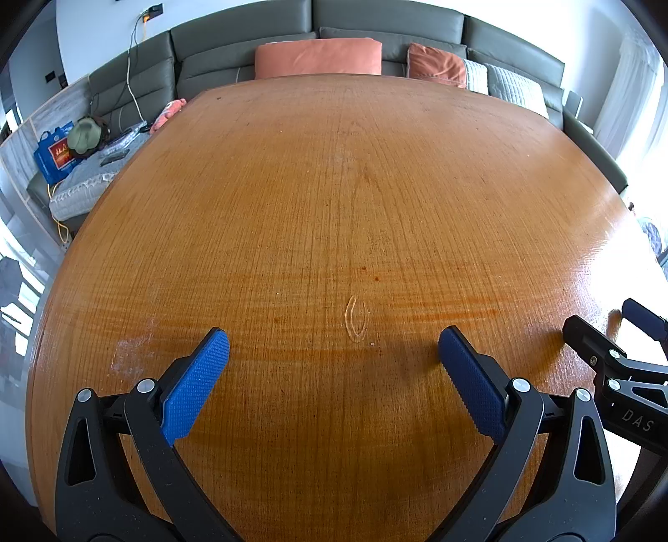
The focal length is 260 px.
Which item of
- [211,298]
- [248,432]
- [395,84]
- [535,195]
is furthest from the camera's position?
[395,84]

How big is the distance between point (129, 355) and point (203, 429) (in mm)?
61

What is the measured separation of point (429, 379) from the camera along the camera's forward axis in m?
0.101

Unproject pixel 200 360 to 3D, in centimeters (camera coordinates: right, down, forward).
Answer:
(-5.0, 3.5, 8.2)

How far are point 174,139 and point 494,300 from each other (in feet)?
1.146

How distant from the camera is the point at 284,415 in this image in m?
0.093

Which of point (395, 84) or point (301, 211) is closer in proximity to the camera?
point (301, 211)

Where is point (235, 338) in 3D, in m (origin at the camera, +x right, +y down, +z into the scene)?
(-0.047, 0.034, 0.111)

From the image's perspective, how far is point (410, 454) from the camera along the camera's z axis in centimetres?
8.2

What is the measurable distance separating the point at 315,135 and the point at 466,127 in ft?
0.616

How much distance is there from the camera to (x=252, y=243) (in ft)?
0.473

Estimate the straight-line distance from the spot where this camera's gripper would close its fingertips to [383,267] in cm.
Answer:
4.3

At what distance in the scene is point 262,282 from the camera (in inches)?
5.09

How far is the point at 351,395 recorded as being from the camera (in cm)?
9.8

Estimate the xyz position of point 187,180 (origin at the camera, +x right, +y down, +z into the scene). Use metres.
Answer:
(-0.126, -0.073, 0.185)

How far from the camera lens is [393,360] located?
10.7 centimetres

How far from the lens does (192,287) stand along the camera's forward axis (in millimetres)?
126

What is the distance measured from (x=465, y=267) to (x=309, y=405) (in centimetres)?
11.1

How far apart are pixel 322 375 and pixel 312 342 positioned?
0.052 feet

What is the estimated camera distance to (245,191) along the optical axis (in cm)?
17.1

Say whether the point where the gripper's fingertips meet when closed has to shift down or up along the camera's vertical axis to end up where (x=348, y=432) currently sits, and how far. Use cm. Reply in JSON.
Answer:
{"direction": "down", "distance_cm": 3.3}

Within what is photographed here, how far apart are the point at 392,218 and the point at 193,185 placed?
15.7 centimetres

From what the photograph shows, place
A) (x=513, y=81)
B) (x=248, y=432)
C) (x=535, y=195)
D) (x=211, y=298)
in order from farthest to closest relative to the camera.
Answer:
(x=513, y=81), (x=535, y=195), (x=211, y=298), (x=248, y=432)

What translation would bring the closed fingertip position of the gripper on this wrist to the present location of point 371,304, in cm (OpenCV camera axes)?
(1.8, -1.7, -0.8)

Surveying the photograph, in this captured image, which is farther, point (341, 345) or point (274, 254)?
point (274, 254)

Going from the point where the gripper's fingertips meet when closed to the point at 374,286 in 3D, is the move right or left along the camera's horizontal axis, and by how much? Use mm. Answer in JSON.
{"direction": "right", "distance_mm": 20}
